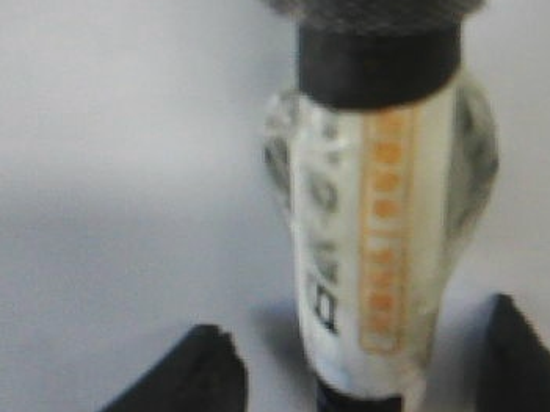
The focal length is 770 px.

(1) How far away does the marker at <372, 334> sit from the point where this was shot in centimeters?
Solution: 9.3 cm
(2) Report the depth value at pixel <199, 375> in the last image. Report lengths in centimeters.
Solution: 10.5 cm
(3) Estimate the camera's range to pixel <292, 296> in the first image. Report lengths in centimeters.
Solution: 12.3 cm
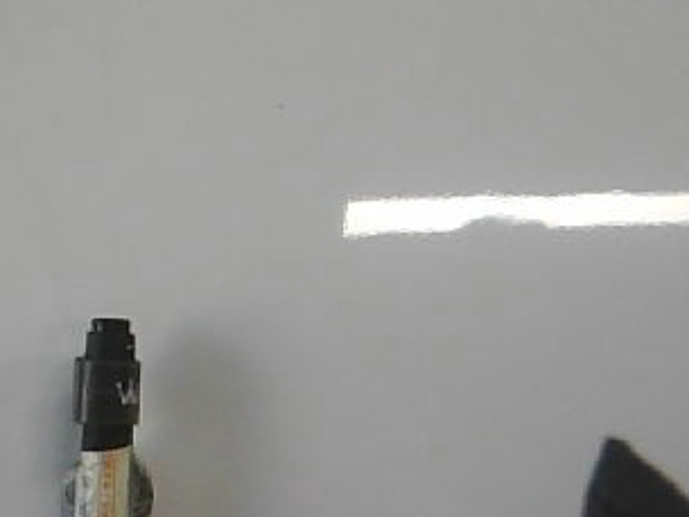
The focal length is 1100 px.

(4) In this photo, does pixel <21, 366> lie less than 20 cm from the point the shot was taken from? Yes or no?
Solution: no
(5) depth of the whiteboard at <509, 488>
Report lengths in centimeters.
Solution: 38.0 cm
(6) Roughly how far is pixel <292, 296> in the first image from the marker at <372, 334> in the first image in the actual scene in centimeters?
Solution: 3.2 cm
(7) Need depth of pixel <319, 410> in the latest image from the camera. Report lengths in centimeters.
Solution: 37.8 cm
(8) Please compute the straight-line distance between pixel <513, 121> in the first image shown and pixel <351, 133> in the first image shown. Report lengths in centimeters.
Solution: 3.1 cm
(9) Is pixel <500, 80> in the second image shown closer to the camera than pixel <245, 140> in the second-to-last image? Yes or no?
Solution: no
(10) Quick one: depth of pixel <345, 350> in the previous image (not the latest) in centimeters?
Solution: 9.6 cm
